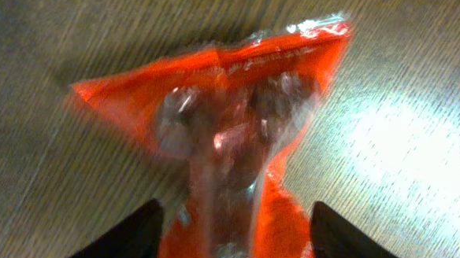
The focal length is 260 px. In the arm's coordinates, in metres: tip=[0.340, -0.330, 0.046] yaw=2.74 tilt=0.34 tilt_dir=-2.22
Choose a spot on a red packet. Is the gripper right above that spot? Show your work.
Red packet: pixel (245, 137)
Spot straight below the gripper: (228, 177)
Gap right in the image ~ 0.009 m
Gap up in the image ~ 0.021 m
Image right, in the arm's axes = (cos(yaw), sin(yaw)) = (cos(2.74), sin(2.74)) = (-0.920, 0.391)
Image up, in the arm's axes = (-sin(yaw), cos(yaw)) = (-0.391, -0.920)
Move = gap right * image right + gap up * image up = 0.009 * (-0.920, 0.391) + 0.021 * (-0.391, -0.920) = (-0.016, -0.016) m
Goal = tip + move = (0.340, -0.330) + (-0.016, -0.016) = (0.324, -0.346) m
Length of the move = sqrt((-0.016)**2 + (-0.016)**2) = 0.023 m
Lined up (within 0.02 m)? 0.023 >= 0.02, so no
